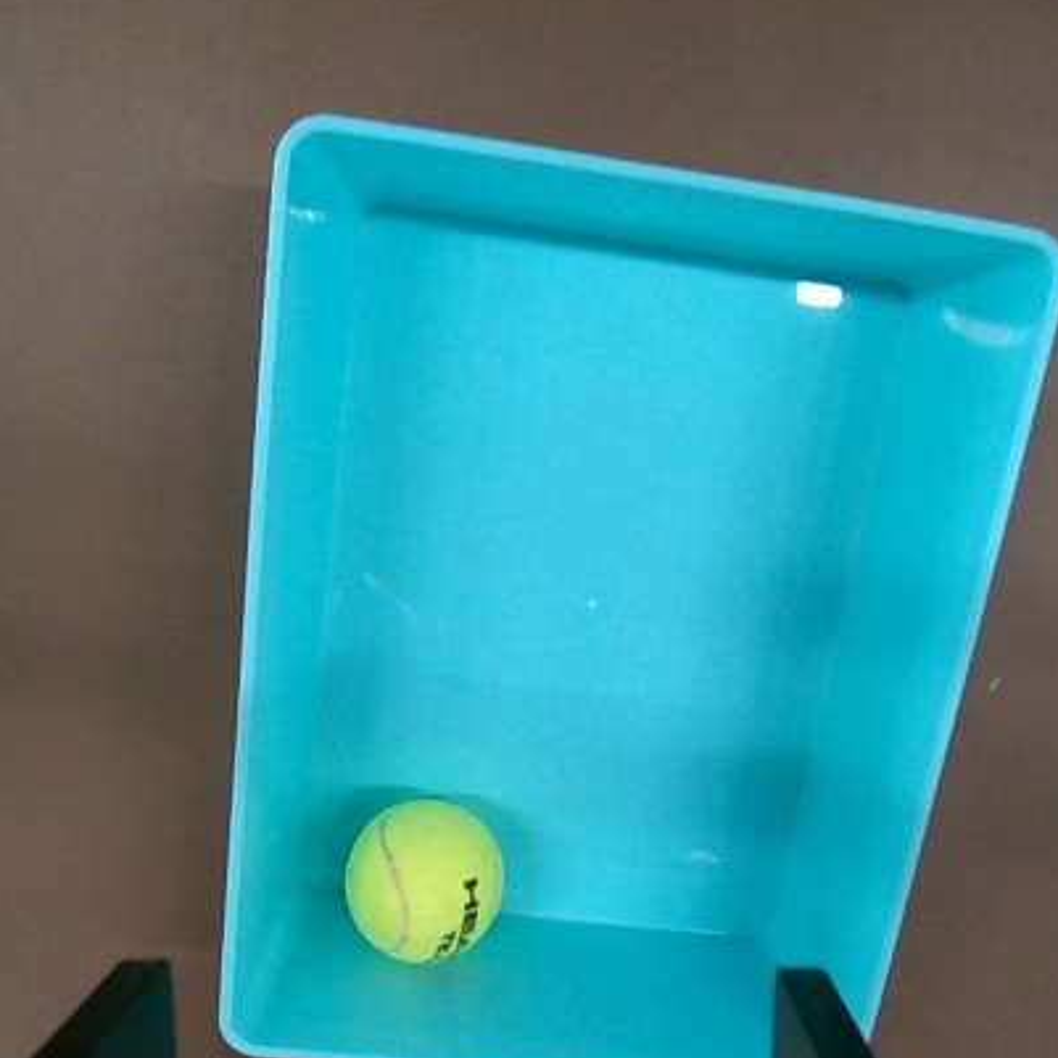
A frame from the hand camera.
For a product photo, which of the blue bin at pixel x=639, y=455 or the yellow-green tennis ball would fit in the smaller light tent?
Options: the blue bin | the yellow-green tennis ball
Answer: the yellow-green tennis ball
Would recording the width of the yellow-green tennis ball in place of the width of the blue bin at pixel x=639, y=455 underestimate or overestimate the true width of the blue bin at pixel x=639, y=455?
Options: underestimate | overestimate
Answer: underestimate
